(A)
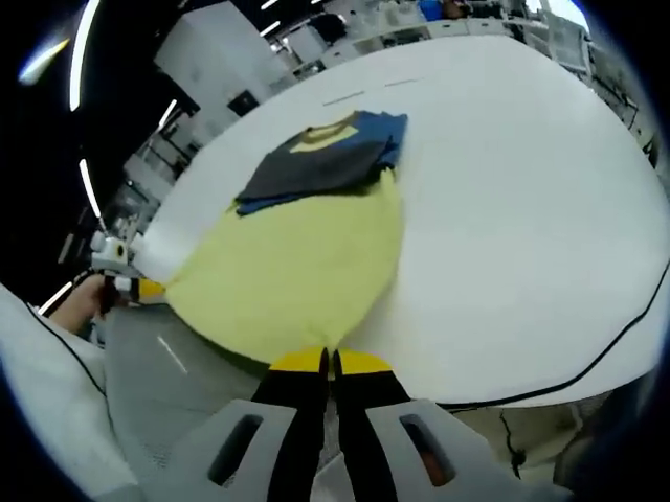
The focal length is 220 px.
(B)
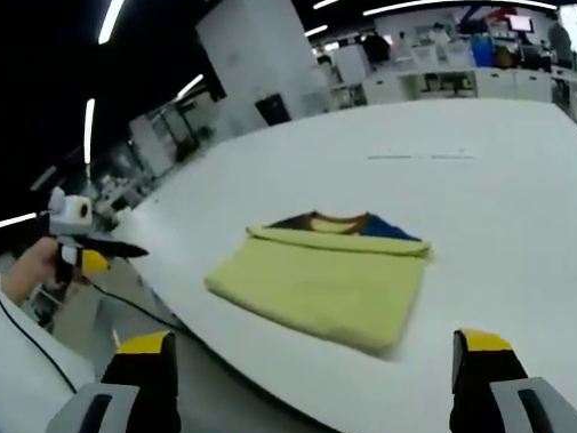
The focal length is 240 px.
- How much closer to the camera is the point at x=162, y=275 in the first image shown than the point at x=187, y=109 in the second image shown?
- 5979 mm.
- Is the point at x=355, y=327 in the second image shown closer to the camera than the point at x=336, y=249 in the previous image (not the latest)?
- No.
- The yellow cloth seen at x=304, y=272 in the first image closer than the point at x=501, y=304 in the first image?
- No.
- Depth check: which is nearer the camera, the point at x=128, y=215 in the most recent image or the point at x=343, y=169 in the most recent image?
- The point at x=343, y=169 in the most recent image.
